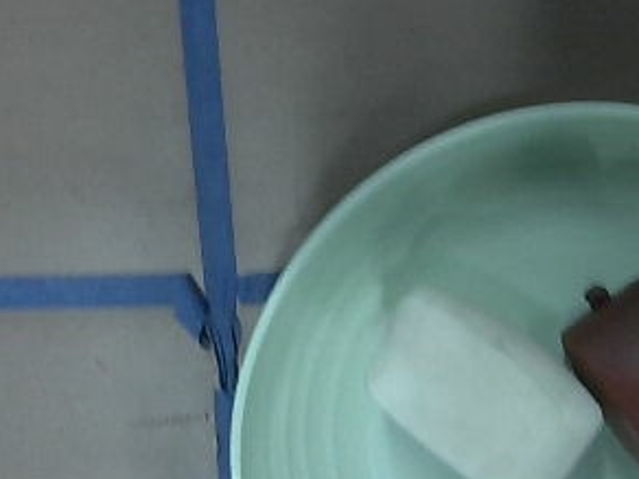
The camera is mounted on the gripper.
<question>For this image, determine the depth of pixel (x=257, y=187).
A. 0.139 m
B. 0.301 m</question>
<answer>B.</answer>
<question>For this image, determine the depth of pixel (x=388, y=425).
A. 0.304 m
B. 0.156 m</question>
<answer>A.</answer>
<question>For this image, determine the depth of pixel (x=47, y=29).
A. 0.297 m
B. 0.063 m
C. 0.137 m
D. 0.029 m</question>
<answer>A.</answer>
<question>For this image, determine the depth of pixel (x=287, y=22).
A. 0.293 m
B. 1.053 m
C. 0.555 m</question>
<answer>A.</answer>
<question>For this image, determine the depth of pixel (x=138, y=125).
A. 0.300 m
B. 0.205 m</question>
<answer>A.</answer>
<question>For this image, determine the depth of pixel (x=60, y=421).
A. 0.317 m
B. 0.205 m</question>
<answer>A.</answer>
